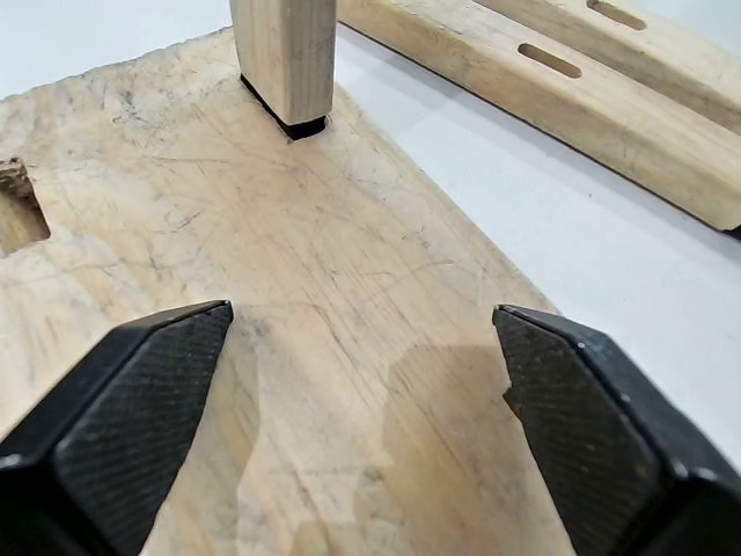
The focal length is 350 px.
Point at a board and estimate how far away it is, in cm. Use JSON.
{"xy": [650, 138], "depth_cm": 15.6}
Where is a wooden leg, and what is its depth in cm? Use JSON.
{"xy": [284, 37], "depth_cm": 10.7}
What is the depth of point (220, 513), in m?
0.08
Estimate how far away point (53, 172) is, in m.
0.11
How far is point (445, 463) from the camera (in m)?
0.09
